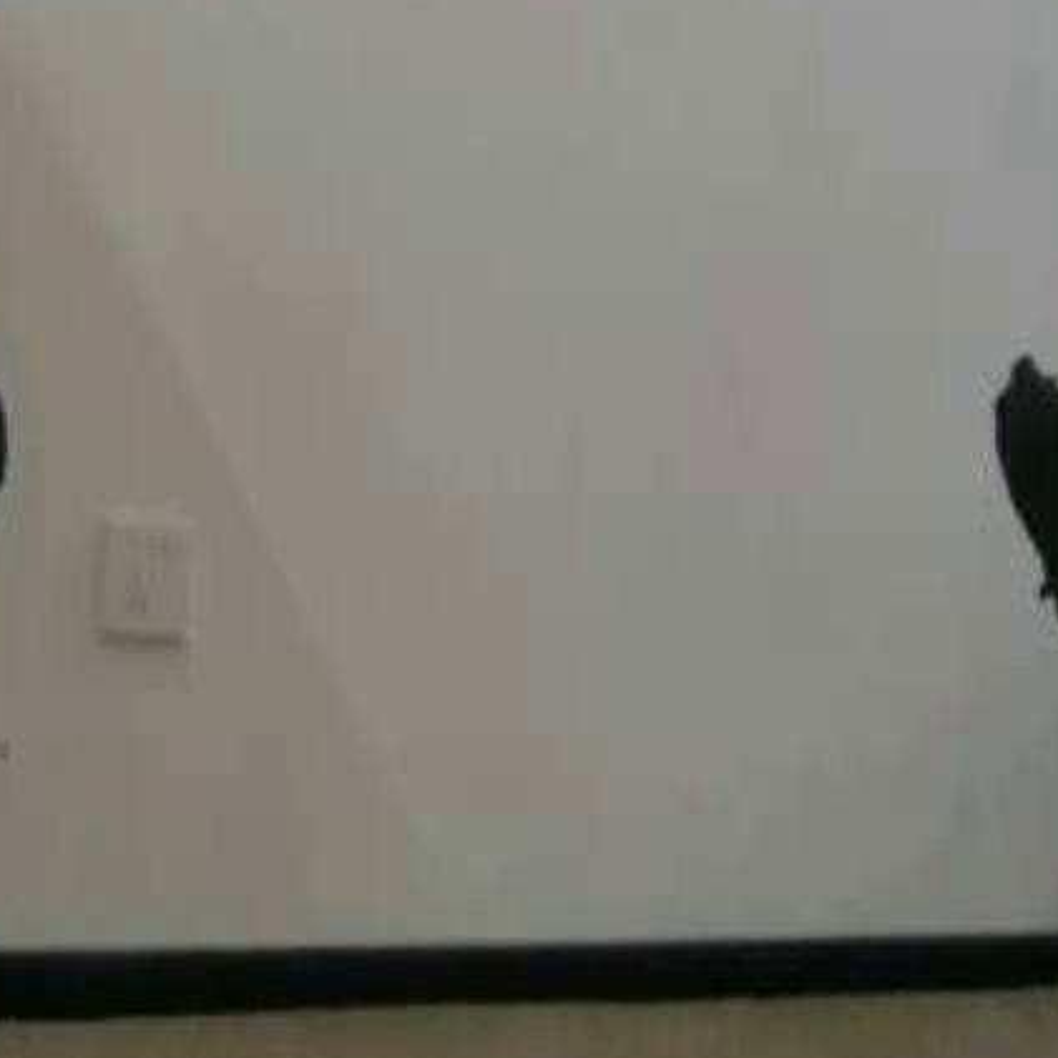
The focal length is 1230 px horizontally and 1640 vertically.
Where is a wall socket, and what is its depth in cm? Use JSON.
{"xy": [144, 549], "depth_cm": 117.2}
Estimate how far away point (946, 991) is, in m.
1.37
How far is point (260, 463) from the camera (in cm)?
119.3
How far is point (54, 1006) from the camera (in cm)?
116.7
